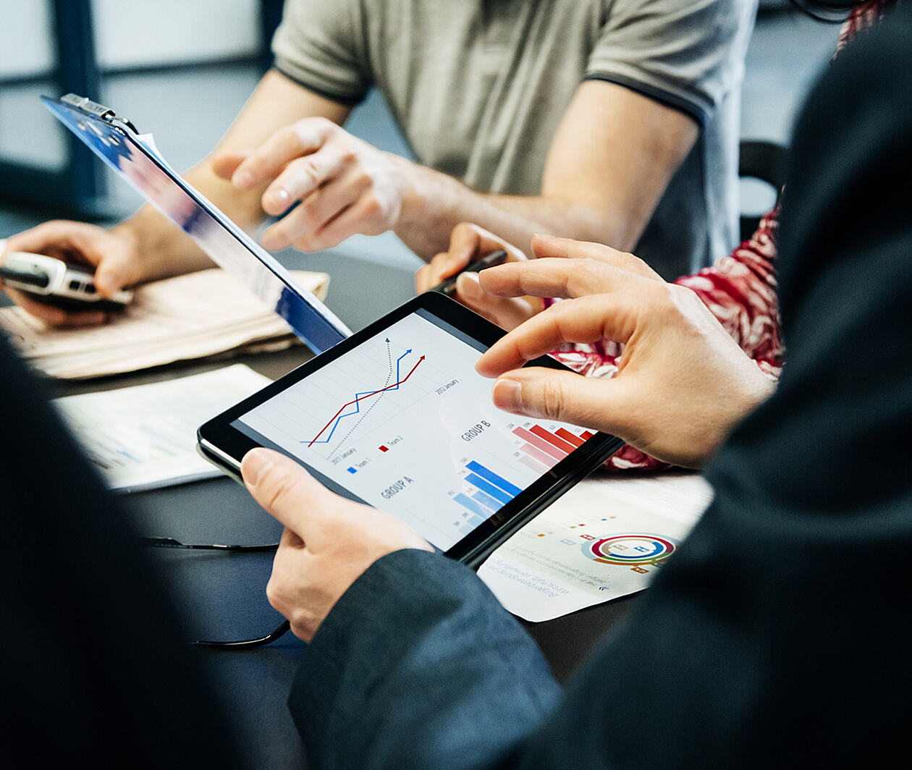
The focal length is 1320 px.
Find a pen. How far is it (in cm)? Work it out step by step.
Pixel: (470, 268)
Edges: (428, 290), (505, 252)
Span in pixels = √((505 − 428)² + (290 − 252)²) = 86 px
True span ≈ 6.9 cm
Depth = focal length × true span / span in pixels = 1320 × 6.9 / 86 = 105.9 cm
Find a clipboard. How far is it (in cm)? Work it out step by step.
Pixel: (197, 217)
Edges: (41, 97), (339, 340)
Span in pixels = √((339 − 41)² + (340 − 97)²) = 385 px
True span ≈ 27.0 cm
Depth = focal length × true span / span in pixels = 1320 × 27.0 / 385 = 92.6 cm
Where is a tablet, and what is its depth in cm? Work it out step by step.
Pixel: (416, 430)
Edges: (211, 420), (595, 467)
Span in pixels = √((595 − 211)² + (467 − 420)²) = 387 px
True span ≈ 23.7 cm
Depth = focal length × true span / span in pixels = 1320 × 23.7 / 387 = 80.8 cm
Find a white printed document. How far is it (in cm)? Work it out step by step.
Pixel: (595, 543)
Edges: (494, 595), (708, 485)
Span in pixels = √((708 − 494)² + (595 − 485)²) = 241 px
True span ≈ 15.6 cm
Depth = focal length × true span / span in pixels = 1320 × 15.6 / 241 = 85.4 cm
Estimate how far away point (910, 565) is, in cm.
50.6
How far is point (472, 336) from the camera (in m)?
0.868
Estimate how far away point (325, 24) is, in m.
1.457
